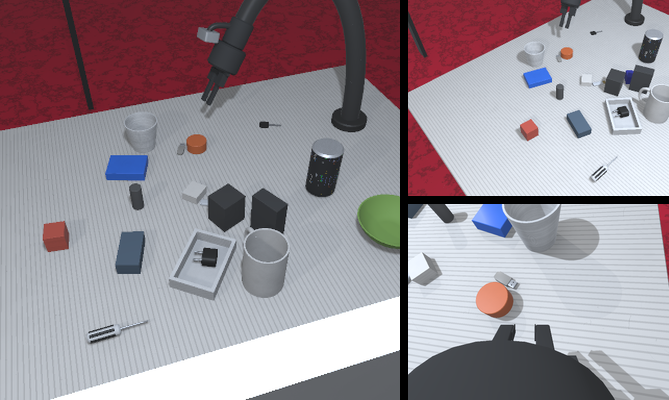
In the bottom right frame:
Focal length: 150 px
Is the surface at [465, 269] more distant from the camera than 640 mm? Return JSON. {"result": false}
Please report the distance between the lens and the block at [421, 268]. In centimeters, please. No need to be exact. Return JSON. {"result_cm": 27}
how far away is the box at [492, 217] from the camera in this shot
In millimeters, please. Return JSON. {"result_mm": 283}
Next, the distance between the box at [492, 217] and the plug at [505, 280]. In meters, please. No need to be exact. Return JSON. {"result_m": 0.13}
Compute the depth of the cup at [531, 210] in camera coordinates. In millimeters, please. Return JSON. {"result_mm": 258}
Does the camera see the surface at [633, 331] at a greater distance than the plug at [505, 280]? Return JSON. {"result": false}
